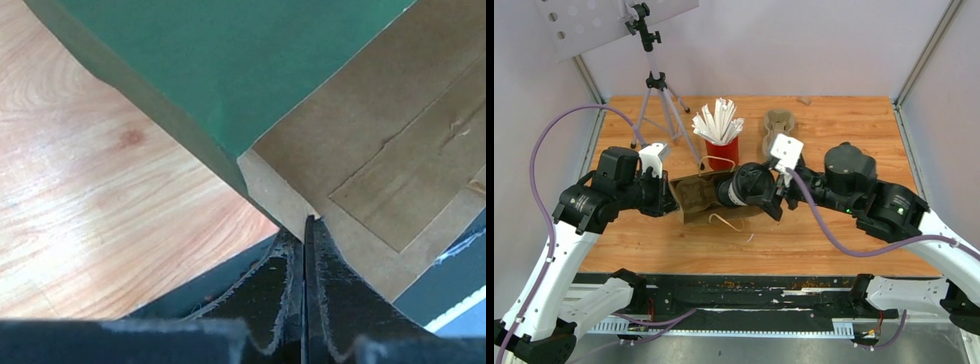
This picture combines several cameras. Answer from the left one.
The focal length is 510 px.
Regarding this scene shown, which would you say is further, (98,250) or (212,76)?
(98,250)

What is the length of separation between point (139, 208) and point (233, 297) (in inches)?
11.81

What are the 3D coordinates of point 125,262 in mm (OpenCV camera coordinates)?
(-84, 58, 384)

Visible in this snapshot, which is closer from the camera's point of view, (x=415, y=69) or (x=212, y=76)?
(x=212, y=76)

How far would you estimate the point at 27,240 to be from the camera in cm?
36.6

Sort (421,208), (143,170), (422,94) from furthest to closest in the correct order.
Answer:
(143,170) → (422,94) → (421,208)

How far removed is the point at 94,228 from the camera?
0.375 meters

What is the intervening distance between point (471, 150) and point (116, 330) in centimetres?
18.2

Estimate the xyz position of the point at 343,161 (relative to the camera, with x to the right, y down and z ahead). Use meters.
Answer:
(0.042, -0.009, 0.207)

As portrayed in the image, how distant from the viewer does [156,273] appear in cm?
39.1

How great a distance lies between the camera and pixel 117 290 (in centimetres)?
38.7

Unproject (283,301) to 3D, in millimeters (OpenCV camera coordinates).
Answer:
(7, 20, 86)

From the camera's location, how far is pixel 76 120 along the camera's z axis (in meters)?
0.360

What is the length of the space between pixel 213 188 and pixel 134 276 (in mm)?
86

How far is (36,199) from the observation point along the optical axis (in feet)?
1.190

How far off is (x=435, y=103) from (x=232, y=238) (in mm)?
229

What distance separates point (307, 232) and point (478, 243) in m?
0.388

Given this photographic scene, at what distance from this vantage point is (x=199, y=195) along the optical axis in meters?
0.389

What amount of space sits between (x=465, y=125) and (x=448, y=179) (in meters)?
0.025

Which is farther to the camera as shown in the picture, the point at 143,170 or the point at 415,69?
the point at 143,170

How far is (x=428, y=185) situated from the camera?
19.0cm

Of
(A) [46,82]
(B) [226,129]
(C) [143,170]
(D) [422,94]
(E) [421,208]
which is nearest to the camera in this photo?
(B) [226,129]

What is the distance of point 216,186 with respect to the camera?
0.390 metres
